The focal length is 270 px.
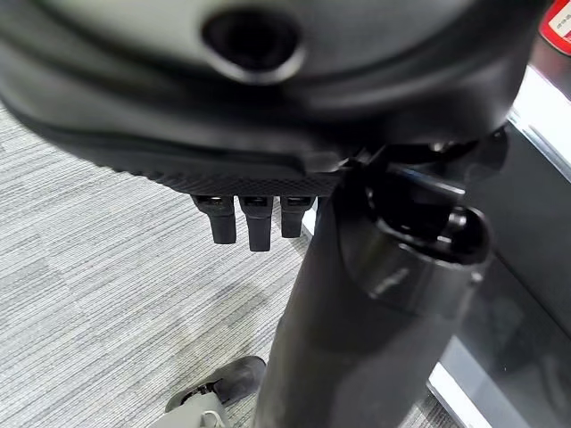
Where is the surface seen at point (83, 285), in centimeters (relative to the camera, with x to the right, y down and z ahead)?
(-46.5, 13.3, 58.4)

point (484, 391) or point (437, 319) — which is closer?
point (437, 319)

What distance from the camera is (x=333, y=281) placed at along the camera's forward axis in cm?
7.3

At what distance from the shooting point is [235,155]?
61mm

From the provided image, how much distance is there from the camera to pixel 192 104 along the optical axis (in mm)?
51

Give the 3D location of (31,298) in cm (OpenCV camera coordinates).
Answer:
(-55.7, 15.4, 55.9)

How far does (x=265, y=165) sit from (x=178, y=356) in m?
0.638

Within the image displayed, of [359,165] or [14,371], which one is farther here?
[14,371]

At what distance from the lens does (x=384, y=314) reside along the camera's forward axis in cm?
6.8

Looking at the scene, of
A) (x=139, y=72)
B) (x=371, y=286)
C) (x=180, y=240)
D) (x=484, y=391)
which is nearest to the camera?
(x=139, y=72)

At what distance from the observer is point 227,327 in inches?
23.99

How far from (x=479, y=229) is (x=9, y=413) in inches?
31.95

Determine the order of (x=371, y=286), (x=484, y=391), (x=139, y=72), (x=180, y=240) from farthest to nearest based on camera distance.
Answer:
(x=180, y=240) → (x=484, y=391) → (x=371, y=286) → (x=139, y=72)

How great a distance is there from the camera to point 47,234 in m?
0.600

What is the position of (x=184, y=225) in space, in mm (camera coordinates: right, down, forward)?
(-279, 2, 660)

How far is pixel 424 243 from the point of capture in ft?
0.210

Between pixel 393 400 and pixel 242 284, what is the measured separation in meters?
0.593

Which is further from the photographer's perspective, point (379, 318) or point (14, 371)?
point (14, 371)

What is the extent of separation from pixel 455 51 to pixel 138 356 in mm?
697

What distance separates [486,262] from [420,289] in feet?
0.050

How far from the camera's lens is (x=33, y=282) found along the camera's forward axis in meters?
0.567

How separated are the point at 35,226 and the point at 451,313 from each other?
82.4 centimetres

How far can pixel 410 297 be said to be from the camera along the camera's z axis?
64 mm
